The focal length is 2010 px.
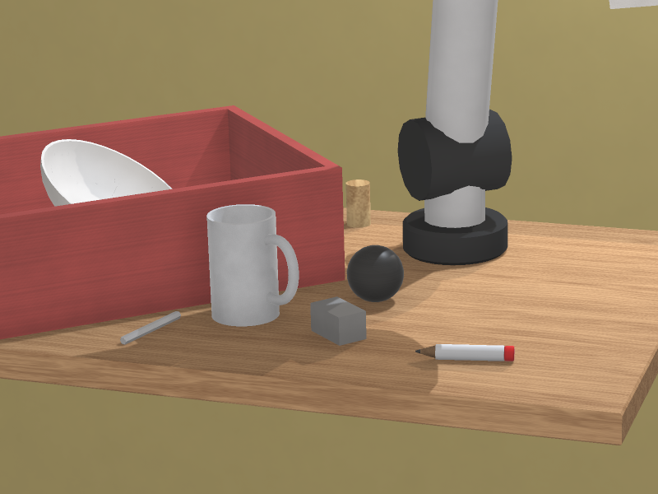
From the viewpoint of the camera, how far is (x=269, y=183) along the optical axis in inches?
78.58

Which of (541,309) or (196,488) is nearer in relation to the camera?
(541,309)

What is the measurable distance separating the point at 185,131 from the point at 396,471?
0.674 meters

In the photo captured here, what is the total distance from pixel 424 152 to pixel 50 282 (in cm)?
41.4

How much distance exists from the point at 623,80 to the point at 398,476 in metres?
0.636

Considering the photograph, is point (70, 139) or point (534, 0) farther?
point (534, 0)

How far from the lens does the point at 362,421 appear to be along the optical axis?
2.702m

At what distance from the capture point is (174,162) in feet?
7.421

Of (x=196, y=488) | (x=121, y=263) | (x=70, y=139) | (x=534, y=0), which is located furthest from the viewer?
(x=196, y=488)

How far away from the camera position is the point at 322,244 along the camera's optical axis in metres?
2.040

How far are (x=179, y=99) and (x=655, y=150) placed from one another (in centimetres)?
63.2

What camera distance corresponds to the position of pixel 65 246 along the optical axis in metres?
1.926

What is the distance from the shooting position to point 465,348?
72.04 inches

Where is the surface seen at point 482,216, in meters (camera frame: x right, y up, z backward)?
(0.162, 0.032, -2.118)

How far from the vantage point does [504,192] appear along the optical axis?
253.5 cm

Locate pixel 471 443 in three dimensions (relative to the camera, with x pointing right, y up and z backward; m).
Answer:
(0.189, -0.260, -2.657)

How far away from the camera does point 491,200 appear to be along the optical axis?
100.16 inches
